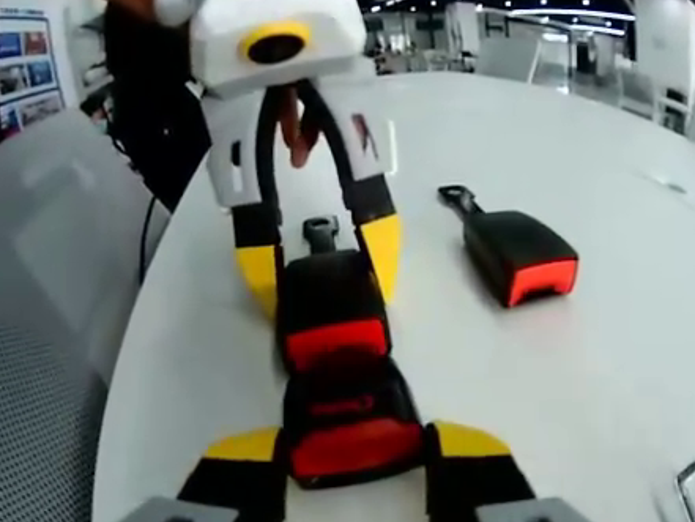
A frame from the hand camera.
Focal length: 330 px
[request] please estimate depth for point (593, 175)
(Unit: cm) Just the number.
[reply] 30.3
[request] Report the depth value at point (222, 298). (Unit: cm) Just the number.
[reply] 21.3
[request] is point (270, 234) further away than 10cm from cam
True or false?
[reply] true
[request] What's the 3D distance point (459, 355) to point (593, 175)? (Unit: cm) Just the number.
[reply] 31.6
[request] How far is point (542, 32) from point (222, 298)? (Unit: cm) Just the number.
[reply] 653.5
